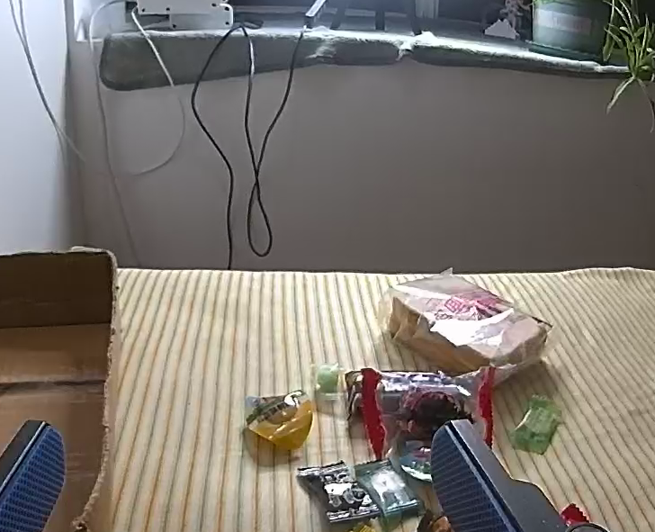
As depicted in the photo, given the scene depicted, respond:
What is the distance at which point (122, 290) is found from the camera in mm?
453

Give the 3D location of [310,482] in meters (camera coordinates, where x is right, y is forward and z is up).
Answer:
(-0.007, 0.288, -0.118)

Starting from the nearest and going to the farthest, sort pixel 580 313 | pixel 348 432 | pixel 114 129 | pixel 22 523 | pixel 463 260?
1. pixel 22 523
2. pixel 348 432
3. pixel 580 313
4. pixel 114 129
5. pixel 463 260

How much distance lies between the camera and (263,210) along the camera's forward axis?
800mm

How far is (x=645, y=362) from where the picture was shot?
40.8 centimetres

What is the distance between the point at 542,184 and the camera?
821 mm

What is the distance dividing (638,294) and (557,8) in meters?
0.508

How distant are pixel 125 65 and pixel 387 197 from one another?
416 mm

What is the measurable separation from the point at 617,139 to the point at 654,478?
2.173 feet

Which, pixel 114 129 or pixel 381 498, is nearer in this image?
pixel 381 498

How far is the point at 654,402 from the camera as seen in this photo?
0.361 meters

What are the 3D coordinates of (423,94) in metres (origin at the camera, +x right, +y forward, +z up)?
(0.138, 0.746, 0.237)

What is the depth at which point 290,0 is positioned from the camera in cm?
141.0

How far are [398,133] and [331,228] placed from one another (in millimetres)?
170

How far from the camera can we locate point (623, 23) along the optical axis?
66.3 cm

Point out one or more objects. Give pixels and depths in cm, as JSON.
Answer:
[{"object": "green candy", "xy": [535, 425], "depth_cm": 33.9}, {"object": "potted plant", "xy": [574, 13], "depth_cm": 75.2}, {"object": "red-ended packet", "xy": [421, 401], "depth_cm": 31.1}, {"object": "yellow jelly cup", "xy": [282, 431], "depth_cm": 31.0}, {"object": "bagged bread loaf", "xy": [466, 324], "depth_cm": 38.0}]

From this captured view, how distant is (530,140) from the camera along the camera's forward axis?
2.589 feet

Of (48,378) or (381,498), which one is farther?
(48,378)
